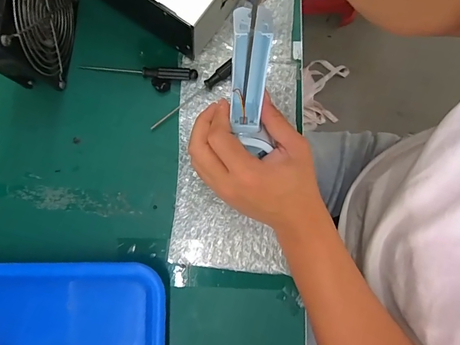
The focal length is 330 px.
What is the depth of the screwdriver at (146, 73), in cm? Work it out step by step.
Edge pixels: (81, 69), (196, 70)
True span parallel to the image plane: about 12.5 cm
Apparent span = sqrt((196 - 81)^2 + (70 - 69)^2) = 115 px
Distance from the camera = focal length * true span / apparent span = 330 * 12.5 / 115 = 35.9 cm
